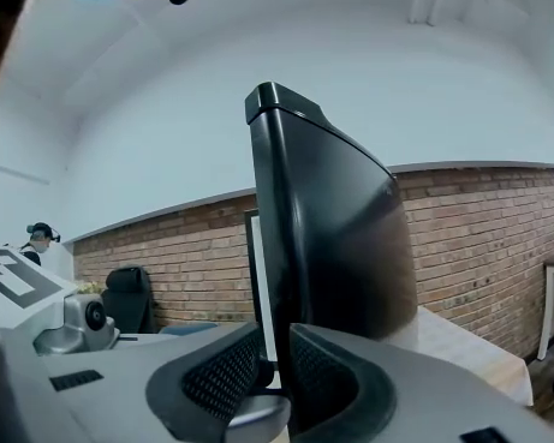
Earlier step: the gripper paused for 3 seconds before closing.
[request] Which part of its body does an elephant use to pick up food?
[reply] An elephant uses its trunk to pick up food.
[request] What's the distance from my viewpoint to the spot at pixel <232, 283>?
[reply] 93.6 centimetres
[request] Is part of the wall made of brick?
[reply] Yes, the lower part
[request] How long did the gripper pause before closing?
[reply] 3 seconds
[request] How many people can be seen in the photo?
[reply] One
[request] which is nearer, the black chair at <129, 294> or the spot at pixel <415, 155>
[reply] the spot at pixel <415, 155>
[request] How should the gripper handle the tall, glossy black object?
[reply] Grip it gently and keep it steady
